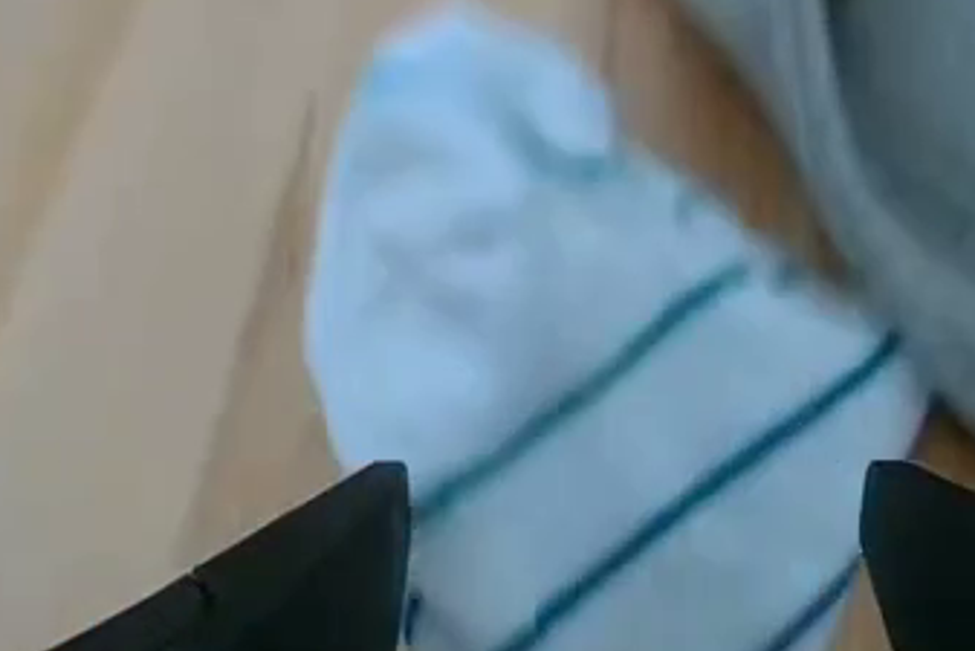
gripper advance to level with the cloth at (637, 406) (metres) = 0.02
